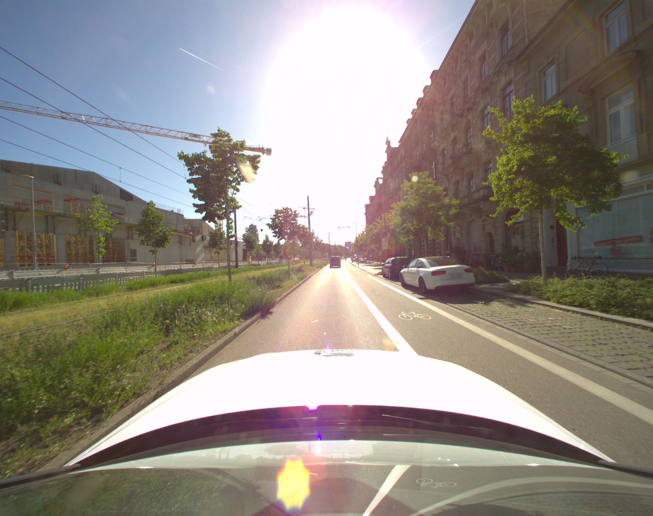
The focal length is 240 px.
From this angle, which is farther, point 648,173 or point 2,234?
point 2,234

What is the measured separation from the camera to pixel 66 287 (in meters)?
12.7

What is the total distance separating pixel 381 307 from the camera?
7.37 meters

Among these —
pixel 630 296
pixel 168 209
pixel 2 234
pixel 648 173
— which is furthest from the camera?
pixel 168 209

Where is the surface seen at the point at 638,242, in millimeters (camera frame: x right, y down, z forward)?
(11746, -543, 9351)

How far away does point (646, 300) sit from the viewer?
4.85 m

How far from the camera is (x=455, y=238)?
894 inches

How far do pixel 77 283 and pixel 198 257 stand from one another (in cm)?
4124

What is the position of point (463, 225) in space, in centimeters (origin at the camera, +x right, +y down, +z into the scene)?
(1153, -266, 2122)

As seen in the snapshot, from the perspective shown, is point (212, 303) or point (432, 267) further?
point (432, 267)

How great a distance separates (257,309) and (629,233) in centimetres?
1424

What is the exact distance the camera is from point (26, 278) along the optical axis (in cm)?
1277

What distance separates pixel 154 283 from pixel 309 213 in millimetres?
20314

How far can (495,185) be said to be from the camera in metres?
8.39

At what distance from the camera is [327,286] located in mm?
13179

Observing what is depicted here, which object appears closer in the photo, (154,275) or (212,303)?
(212,303)

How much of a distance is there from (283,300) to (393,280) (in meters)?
8.65

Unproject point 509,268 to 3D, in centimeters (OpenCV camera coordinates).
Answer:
(1081, 69, 1481)

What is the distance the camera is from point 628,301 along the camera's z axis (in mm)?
5080

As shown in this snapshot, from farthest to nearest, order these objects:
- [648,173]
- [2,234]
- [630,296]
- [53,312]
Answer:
[2,234]
[648,173]
[53,312]
[630,296]

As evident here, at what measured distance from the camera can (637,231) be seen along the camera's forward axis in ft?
30.6

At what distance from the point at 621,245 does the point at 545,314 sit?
27.0ft

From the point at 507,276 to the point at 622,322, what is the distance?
8331 millimetres
